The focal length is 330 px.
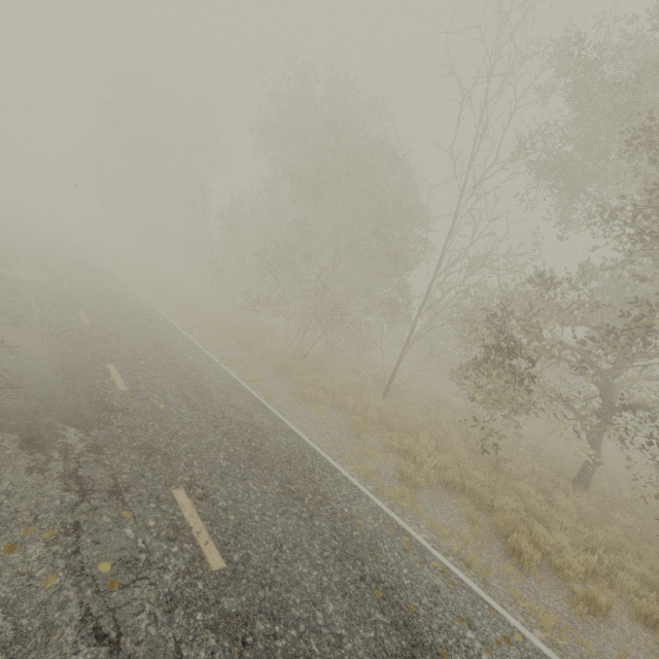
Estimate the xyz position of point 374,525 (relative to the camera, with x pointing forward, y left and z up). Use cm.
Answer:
(589, -80, -351)

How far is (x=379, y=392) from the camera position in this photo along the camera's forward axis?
14312mm

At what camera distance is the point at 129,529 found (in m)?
4.13

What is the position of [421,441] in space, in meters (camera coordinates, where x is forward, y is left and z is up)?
(10.20, -2.85, -3.46)

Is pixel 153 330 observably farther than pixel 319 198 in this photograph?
No

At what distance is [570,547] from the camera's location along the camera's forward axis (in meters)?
7.35

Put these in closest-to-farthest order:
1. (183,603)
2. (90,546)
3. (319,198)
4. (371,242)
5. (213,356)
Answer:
(183,603) → (90,546) → (213,356) → (371,242) → (319,198)

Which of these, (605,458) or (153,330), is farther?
(605,458)

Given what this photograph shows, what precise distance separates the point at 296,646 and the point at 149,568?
1816mm

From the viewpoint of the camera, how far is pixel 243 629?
136 inches

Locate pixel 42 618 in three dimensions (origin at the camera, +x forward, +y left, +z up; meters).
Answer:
(3.00, 2.61, -2.63)

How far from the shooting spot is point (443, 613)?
455cm

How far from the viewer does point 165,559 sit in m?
3.90

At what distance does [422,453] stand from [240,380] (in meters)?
6.08

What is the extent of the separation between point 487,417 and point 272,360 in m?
11.7

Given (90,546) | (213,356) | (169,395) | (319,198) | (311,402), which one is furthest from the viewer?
(319,198)

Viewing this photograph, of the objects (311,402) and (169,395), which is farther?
(311,402)

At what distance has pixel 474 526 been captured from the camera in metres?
7.33

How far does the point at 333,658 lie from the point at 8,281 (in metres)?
16.1

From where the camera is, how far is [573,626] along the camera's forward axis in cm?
543

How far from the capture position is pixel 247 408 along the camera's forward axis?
29.0 feet

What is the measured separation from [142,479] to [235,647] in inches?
107
